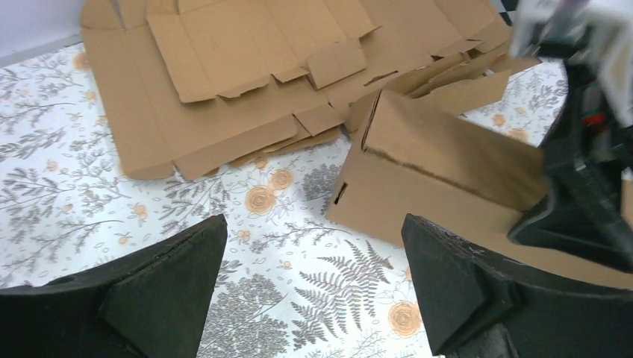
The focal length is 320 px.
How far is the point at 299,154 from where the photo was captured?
0.460 metres

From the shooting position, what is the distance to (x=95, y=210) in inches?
16.31

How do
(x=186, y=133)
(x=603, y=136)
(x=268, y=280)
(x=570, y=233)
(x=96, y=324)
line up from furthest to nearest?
(x=186, y=133) > (x=268, y=280) > (x=570, y=233) > (x=603, y=136) > (x=96, y=324)

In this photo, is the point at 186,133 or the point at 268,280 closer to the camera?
the point at 268,280

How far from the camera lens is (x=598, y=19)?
0.132 meters

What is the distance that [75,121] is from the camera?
0.455m

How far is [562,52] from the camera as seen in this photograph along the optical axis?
0.486 ft

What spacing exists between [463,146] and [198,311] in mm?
208

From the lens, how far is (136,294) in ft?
0.248

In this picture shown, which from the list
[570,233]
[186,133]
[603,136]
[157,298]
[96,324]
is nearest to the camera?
[96,324]

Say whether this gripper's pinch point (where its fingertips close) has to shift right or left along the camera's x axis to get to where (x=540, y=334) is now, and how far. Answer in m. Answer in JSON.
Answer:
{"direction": "right", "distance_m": 0.042}

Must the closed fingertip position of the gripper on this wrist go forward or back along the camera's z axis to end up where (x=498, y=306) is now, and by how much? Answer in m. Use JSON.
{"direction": "back", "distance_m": 0.080}

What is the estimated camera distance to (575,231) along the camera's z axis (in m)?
0.202

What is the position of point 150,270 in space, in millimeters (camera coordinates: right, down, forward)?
(-43, 23, 82)

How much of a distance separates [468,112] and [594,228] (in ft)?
1.148

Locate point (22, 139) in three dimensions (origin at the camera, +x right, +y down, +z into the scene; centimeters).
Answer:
(-41.0, -5.9, 44.1)

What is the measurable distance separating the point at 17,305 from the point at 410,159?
0.700 feet

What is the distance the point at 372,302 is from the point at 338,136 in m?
0.225

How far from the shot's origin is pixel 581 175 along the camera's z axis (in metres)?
0.154

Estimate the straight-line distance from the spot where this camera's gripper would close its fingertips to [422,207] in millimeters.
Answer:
148

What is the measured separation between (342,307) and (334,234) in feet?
0.298

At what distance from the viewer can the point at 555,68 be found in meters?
0.547

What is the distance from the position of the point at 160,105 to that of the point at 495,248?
455 millimetres

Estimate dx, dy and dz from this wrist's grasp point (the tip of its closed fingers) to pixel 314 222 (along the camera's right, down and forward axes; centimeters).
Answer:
(-0.2, 3.5, 27.9)

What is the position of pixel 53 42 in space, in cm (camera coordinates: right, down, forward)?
(-42.0, -22.2, 50.4)

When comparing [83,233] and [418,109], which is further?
[83,233]

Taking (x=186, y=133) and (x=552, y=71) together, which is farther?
(x=552, y=71)
